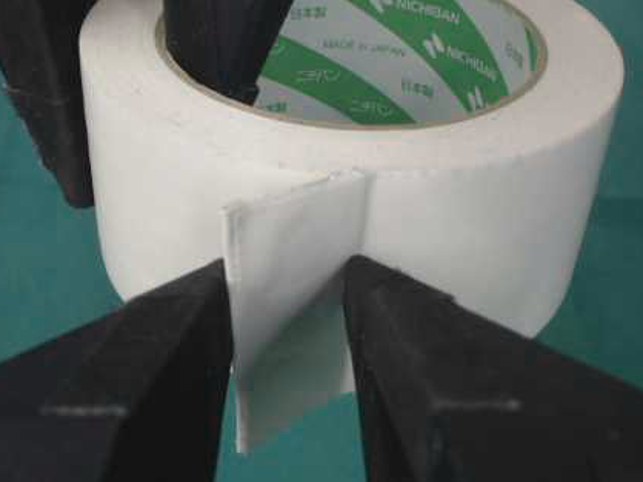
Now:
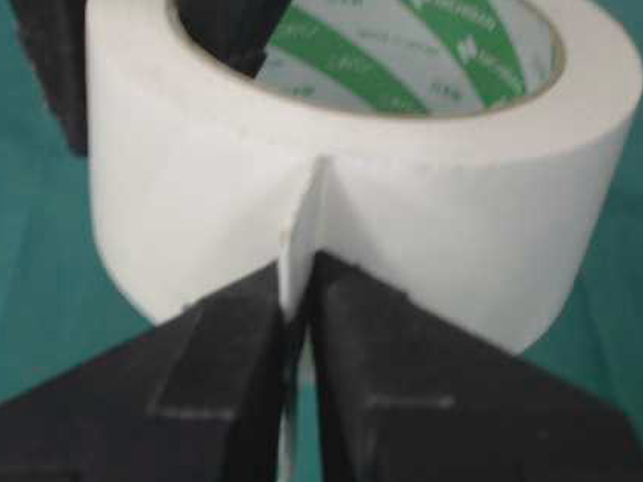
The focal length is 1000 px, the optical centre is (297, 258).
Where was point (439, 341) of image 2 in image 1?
on the gripper
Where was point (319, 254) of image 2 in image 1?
moved
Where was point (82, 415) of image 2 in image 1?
on the gripper
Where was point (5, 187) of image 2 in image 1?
out of view
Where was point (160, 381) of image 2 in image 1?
on the gripper
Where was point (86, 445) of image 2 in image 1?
on the gripper
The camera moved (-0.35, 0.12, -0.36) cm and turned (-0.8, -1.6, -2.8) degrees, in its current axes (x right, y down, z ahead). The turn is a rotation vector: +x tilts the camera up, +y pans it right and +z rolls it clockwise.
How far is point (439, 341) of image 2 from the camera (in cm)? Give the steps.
Match in image 1: it moves with the camera, so can't triangulate
Estimated depth ≈ 11.3 cm
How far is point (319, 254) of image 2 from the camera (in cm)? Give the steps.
Match in image 1: it moved, so can't triangulate
Estimated depth ≈ 16.0 cm
